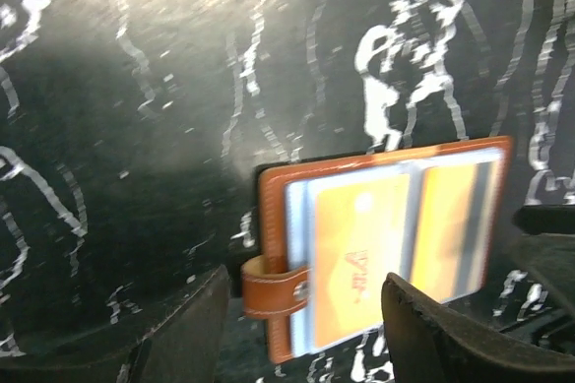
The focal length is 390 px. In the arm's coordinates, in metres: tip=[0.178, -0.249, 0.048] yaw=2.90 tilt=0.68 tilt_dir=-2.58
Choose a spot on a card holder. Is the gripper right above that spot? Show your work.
Card holder: pixel (274, 286)
Where the gripper would land: (273, 249)
Gap right in the image ≈ -0.005 m
Gap up in the image ≈ -0.013 m
Image right, in the arm's axes = (cos(yaw), sin(yaw)) = (cos(2.90), sin(2.90)) = (-0.971, 0.239)
Image up, in the arm's axes = (-sin(yaw), cos(yaw)) = (-0.239, -0.971)
Move = gap right × image right + gap up × image up = -0.005 × (-0.971, 0.239) + (-0.013) × (-0.239, -0.971) = (0.008, 0.011) m
Target = tip + move = (0.178, -0.249) + (0.008, 0.011) = (0.186, -0.238) m
Length of the move = √(0.008² + 0.011²) = 0.014 m
Lined up (within 0.02 m)? 0.014 < 0.02, so yes
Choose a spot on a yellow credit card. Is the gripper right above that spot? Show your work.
Yellow credit card: pixel (359, 217)
Where the gripper would land: (273, 249)
Gap right in the image ≈ 0.043 m
Gap up in the image ≈ 0.009 m
Image right, in the arm's axes = (cos(yaw), sin(yaw)) = (cos(2.90), sin(2.90)) = (-0.971, 0.239)
Image up, in the arm's axes = (-sin(yaw), cos(yaw)) = (-0.239, -0.971)
Move = gap right × image right + gap up × image up = 0.043 × (-0.971, 0.239) + 0.009 × (-0.239, -0.971) = (-0.044, 0.002) m
Target = tip + move = (0.178, -0.249) + (-0.044, 0.002) = (0.134, -0.247) m
Length of the move = √((-0.044)² + 0.002²) = 0.044 m
Lined up (within 0.02 m)? 0.044 ≥ 0.02, so no
